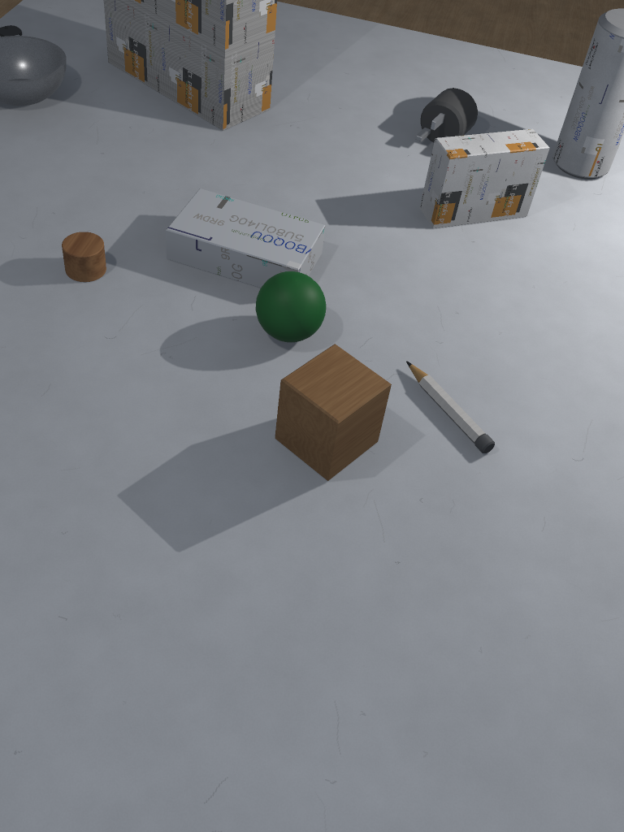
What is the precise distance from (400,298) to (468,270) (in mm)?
69

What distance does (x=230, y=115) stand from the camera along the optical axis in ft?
2.588

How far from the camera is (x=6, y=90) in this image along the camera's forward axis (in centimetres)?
75.3

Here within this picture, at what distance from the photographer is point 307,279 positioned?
23.29 inches

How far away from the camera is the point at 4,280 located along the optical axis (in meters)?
0.631

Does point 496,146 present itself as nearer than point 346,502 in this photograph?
No

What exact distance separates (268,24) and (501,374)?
38.1 cm

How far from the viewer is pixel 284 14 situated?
96.7 cm

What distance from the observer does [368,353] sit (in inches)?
24.30

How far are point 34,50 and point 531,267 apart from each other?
1.622 ft

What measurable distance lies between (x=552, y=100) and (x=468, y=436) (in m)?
0.488

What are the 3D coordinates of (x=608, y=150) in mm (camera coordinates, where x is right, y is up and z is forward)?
(261, 234, 776)

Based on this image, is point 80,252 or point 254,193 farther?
point 254,193

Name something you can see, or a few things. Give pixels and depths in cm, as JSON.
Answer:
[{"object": "cylinder", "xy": [84, 257], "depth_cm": 62.1}, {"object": "charger", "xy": [448, 115], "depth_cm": 78.8}]

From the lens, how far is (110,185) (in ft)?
2.365

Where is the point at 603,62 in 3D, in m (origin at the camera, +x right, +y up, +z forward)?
(0.239, 0.291, 0.722)

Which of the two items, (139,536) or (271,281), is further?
(271,281)

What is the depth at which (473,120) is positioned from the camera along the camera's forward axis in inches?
31.70
